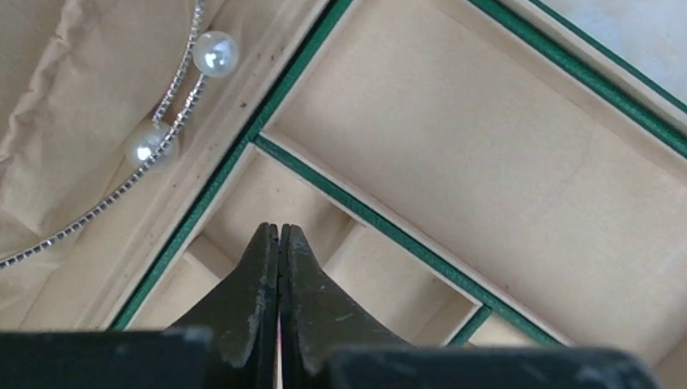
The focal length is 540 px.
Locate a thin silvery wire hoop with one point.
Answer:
[69,232]

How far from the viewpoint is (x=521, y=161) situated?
17.1 cm

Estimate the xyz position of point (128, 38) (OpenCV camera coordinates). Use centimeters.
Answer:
(-5.0, -3.6, 11.8)

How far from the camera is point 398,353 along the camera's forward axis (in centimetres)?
3.4

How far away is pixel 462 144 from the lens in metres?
0.170

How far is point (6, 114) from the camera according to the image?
0.108m

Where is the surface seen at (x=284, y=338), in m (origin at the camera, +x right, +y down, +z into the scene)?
(-0.009, 0.021, 0.078)

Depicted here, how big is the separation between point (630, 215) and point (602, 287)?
24 millimetres

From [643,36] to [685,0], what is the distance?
17 millimetres

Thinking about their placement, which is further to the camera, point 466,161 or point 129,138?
point 466,161

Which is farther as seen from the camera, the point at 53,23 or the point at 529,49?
the point at 529,49

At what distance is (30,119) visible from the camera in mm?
111

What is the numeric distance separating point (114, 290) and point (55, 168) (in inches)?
2.21

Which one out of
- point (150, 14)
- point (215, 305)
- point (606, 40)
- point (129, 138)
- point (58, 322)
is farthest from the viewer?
point (606, 40)

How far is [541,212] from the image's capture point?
0.174 meters

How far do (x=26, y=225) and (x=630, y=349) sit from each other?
7.10 inches

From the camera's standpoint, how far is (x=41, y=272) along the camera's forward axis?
0.484ft

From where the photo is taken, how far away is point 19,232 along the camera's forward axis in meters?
0.126
